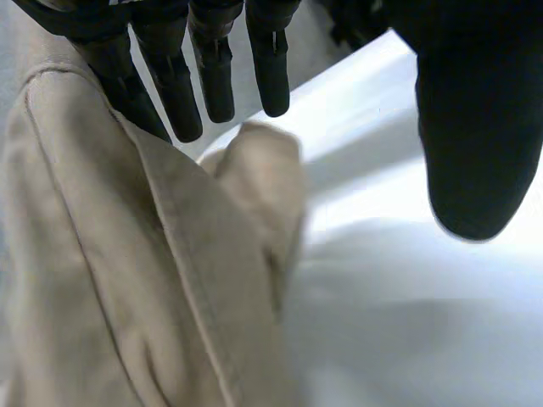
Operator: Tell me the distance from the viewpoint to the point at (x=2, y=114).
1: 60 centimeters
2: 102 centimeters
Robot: 1
